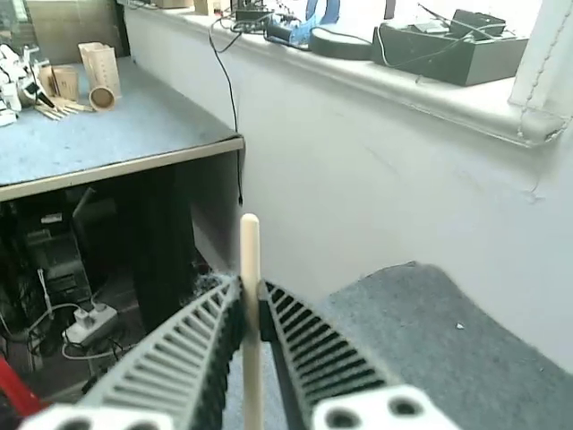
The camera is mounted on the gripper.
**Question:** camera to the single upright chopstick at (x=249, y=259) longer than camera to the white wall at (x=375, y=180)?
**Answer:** No

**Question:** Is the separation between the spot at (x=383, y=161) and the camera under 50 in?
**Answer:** Yes

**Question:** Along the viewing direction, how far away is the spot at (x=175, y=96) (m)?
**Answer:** Roughly 1.220 m

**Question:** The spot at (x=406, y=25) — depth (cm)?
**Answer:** Roughly 63.1 cm

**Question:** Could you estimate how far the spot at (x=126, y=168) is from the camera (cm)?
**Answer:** Roughly 87.1 cm

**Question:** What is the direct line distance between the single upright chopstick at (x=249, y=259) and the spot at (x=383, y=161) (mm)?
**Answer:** Roughly 574 mm

